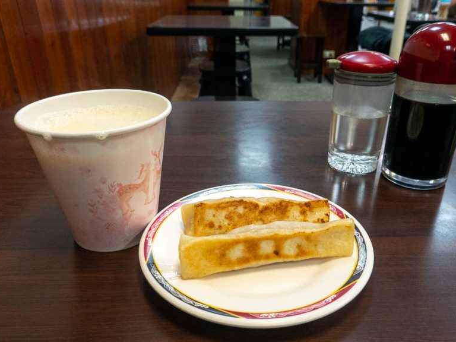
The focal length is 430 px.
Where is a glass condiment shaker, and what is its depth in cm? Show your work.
Position in the image: (429, 105)
Edge pixels: (408, 187), (450, 22)
Apparent size = sqrt((450 - 408)^2 + (187 - 22)^2) = 170 px
Actual size: about 15.3 cm
Depth = focal length * actual size / apparent size = 430 * 15.3 / 170 = 38.7 cm
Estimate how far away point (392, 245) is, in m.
0.327
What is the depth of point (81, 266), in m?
0.302
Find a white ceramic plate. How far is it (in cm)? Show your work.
Position in the image: (253, 284)
Edge pixels: (139, 257), (365, 282)
Apparent size = sqrt((365 - 139)^2 + (282 - 257)^2) = 227 px
Actual size: about 14.3 cm
Depth = focal length * actual size / apparent size = 430 * 14.3 / 227 = 27.1 cm
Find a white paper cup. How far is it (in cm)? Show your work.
Position in the image: (102, 167)
Edge pixels: (79, 92), (126, 247)
Apparent size = sqrt((126 - 79)^2 + (247 - 92)^2) = 162 px
Actual size: about 11.0 cm
Depth = focal length * actual size / apparent size = 430 * 11.0 / 162 = 29.2 cm
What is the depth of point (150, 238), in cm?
30.1
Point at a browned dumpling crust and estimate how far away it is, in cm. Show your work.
Position in the image: (264, 246)
Edge pixels: (179, 257), (352, 233)
Apparent size = sqrt((352 - 179)^2 + (257 - 233)^2) = 175 px
Actual size: about 11.4 cm
Depth = focal length * actual size / apparent size = 430 * 11.4 / 175 = 28.0 cm
